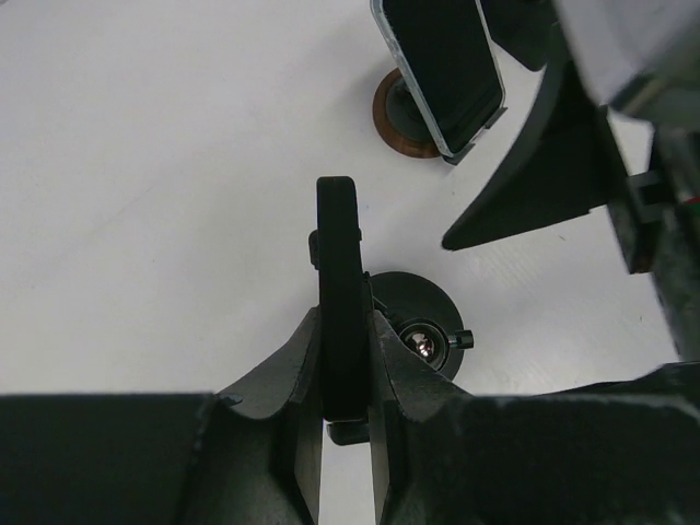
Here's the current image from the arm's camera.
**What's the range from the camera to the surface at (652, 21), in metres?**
Approximately 0.070 metres

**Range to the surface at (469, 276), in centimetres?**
Approximately 37.1 centimetres

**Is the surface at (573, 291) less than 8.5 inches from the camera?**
No

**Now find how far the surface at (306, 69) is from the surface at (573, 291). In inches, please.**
Approximately 12.4 inches

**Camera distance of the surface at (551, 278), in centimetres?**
Approximately 36.9 centimetres

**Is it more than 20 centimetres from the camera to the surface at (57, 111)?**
Yes

